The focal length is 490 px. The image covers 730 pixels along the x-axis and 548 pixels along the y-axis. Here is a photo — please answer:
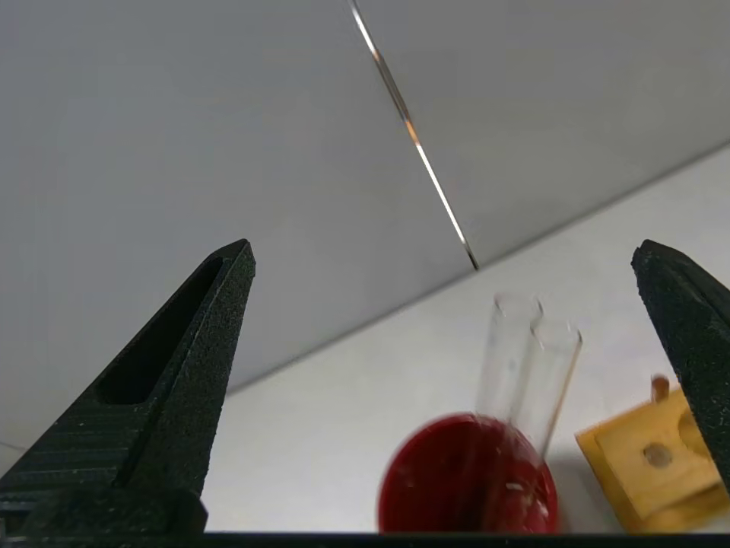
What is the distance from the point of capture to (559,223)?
38.3 cm

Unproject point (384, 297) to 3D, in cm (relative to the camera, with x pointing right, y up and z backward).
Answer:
(1.7, -1.9, -40.1)

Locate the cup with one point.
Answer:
(469, 477)

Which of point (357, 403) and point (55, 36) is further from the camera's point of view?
point (357, 403)

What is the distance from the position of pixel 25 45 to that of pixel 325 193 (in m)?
0.163

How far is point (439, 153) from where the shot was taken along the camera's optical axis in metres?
0.314

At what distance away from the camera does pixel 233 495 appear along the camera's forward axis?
1.250 ft

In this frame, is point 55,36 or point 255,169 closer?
point 55,36

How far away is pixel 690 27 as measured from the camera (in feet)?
0.935

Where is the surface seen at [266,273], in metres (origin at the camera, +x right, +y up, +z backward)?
(-0.069, 0.000, -0.356)

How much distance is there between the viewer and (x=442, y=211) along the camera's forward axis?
0.349 metres

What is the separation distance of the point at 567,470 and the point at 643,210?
0.208m

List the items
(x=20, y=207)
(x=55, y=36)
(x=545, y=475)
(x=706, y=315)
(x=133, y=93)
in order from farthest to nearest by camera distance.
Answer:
(x=20, y=207) → (x=133, y=93) → (x=55, y=36) → (x=545, y=475) → (x=706, y=315)

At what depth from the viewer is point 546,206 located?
1.202 ft

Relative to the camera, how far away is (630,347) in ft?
1.005

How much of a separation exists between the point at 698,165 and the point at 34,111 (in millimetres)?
437

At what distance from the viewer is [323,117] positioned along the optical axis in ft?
0.925

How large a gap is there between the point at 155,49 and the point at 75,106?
5.1 cm
